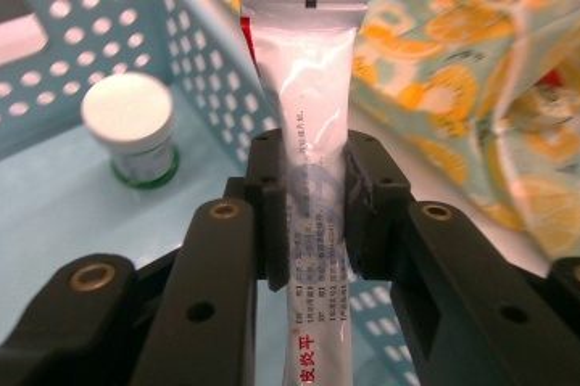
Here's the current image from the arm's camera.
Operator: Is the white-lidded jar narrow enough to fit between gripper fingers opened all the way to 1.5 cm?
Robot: No
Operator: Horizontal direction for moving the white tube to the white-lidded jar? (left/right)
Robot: Left
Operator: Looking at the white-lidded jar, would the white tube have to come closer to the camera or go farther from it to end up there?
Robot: Farther
